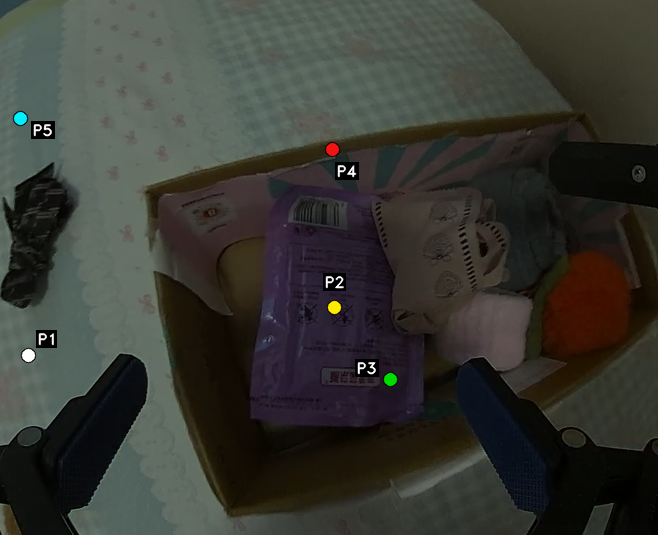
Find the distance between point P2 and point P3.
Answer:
1.8 in
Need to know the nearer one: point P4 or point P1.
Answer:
point P4
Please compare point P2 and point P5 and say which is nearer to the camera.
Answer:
point P2
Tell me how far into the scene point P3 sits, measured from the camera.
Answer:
7.0 in
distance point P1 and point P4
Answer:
10.3 in
